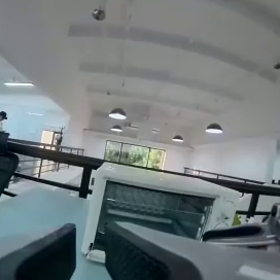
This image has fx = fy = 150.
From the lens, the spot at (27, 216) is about 45 cm away.
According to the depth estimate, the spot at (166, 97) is 543 cm from the camera.
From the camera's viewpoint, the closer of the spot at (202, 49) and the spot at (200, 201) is the spot at (200, 201).
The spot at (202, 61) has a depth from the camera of 374 cm.
